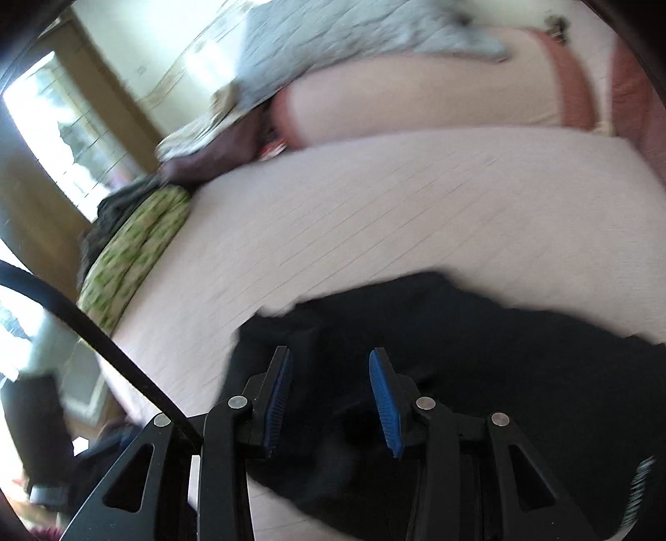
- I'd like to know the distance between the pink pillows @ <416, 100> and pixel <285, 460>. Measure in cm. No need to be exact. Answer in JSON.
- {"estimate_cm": 61}
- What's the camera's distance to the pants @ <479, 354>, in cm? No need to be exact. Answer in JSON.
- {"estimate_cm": 16}
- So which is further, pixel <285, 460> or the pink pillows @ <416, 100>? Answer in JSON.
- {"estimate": "pink pillows @ <416, 100>"}
